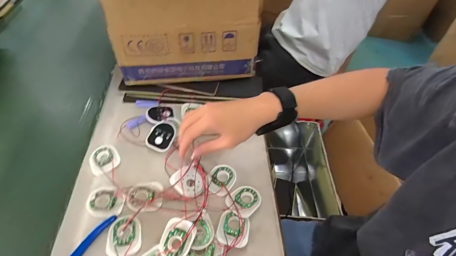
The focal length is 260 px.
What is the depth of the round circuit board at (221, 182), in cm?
45.5
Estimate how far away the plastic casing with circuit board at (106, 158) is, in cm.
46.7
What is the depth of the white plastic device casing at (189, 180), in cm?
44.7
